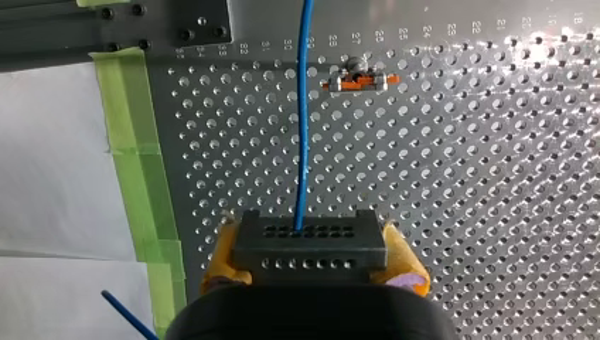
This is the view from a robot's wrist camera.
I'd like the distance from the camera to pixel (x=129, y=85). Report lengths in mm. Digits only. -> 404
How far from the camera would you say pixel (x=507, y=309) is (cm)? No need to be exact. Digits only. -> 43
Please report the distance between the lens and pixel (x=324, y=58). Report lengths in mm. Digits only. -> 380
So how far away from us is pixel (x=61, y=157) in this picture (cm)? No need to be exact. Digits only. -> 44
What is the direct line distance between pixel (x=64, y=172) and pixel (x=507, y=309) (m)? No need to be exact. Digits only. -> 0.47
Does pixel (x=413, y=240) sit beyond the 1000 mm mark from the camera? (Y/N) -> N
